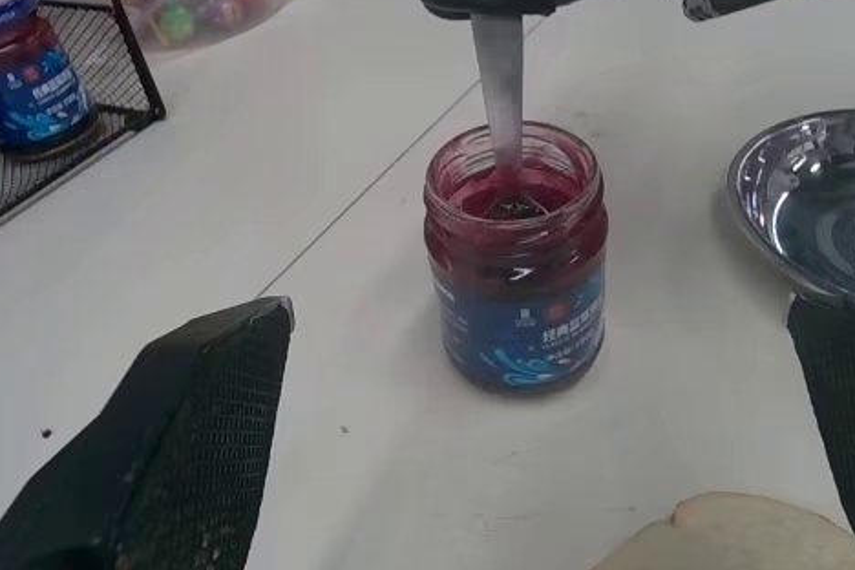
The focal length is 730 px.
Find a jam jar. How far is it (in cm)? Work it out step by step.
Pixel: (516, 282)
Edge pixels: (430, 257), (603, 257)
Span in the image = 603 - 430 = 173 px
Real span ≈ 5.2 cm
Distance = focal length × real span / span in the image = 730 × 5.2 / 173 = 21.9 cm
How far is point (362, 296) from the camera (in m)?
0.292
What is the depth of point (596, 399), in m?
0.243
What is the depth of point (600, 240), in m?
0.216
